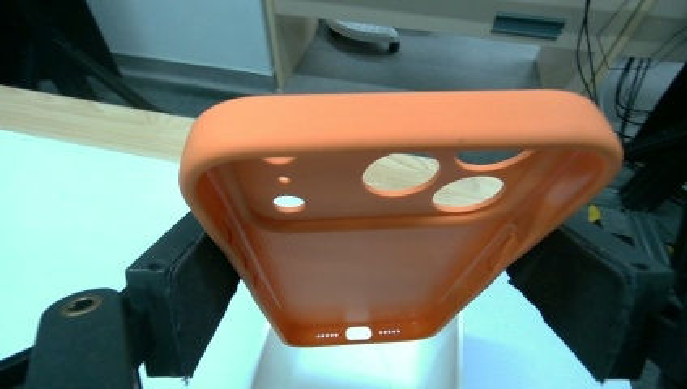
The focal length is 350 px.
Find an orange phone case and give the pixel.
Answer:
(389, 219)

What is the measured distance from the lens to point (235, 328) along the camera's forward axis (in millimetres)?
266

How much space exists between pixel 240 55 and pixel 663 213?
1598mm

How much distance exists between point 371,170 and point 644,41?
47.27 inches

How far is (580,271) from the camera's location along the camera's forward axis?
73 mm

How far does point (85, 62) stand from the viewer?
4.305 feet

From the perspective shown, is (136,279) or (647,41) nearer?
(136,279)

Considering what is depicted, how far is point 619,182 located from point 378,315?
1401 millimetres

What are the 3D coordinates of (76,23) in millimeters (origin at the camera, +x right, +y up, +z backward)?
(-954, 612, -1253)

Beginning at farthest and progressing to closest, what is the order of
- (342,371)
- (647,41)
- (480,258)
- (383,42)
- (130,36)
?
1. (383,42)
2. (130,36)
3. (647,41)
4. (342,371)
5. (480,258)

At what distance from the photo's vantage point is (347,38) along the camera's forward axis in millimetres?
1822

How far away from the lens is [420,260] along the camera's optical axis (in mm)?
96

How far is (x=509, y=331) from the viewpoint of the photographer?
0.872 feet

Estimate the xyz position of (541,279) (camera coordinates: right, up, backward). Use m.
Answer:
(0.048, -0.021, -0.085)

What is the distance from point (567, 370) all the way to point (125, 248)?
36.6 centimetres

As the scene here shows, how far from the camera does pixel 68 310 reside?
60 mm

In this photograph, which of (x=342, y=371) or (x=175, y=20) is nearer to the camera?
(x=342, y=371)

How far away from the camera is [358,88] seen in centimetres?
154.0
